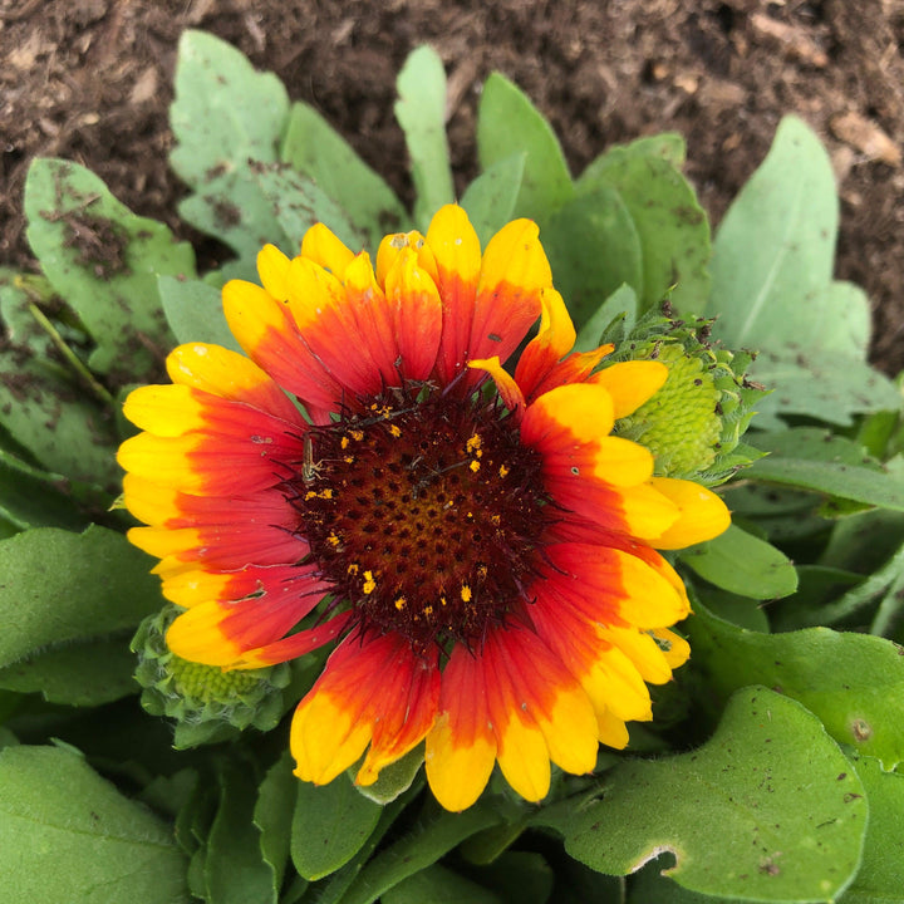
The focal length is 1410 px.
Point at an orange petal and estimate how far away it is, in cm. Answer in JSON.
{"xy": [461, 735], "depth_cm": 18.2}
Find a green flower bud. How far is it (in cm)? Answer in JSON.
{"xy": [691, 402], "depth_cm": 17.4}
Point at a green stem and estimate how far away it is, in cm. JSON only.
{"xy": [70, 357], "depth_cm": 22.5}
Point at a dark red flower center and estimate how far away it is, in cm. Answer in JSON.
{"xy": [422, 512], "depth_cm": 19.2}
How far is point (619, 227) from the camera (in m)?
0.221
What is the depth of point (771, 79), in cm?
28.2
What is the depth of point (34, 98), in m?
0.248
